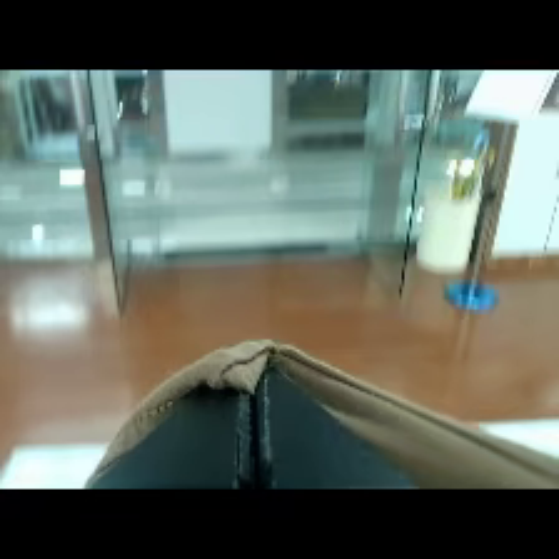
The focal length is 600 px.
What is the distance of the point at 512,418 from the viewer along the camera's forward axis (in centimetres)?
101.7

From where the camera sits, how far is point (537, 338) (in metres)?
1.22

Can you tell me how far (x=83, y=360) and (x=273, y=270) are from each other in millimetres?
522

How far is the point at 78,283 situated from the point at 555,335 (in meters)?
1.05

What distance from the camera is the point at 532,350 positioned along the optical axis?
1.19 meters

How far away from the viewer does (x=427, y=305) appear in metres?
1.33

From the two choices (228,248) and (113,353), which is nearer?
(113,353)

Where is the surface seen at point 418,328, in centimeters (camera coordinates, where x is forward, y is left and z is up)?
(125.2, -32.9, -8.1)

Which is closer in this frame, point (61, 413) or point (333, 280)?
point (61, 413)

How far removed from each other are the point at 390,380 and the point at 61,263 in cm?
87.2

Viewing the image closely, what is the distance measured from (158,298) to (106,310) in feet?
0.39

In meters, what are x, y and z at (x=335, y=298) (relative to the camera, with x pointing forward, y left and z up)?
(1.357, -0.170, -0.020)

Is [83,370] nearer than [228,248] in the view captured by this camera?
Yes

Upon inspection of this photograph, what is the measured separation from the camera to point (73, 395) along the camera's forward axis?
106.3 cm

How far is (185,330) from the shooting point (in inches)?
48.96

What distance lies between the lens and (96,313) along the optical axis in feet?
4.27

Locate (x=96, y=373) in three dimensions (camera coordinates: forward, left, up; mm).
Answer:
(1121, 307, -157)

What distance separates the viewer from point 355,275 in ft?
4.75

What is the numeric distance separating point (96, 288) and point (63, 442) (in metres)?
0.51

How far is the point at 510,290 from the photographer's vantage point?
1385mm

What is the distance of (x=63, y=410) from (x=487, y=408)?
2.400 feet
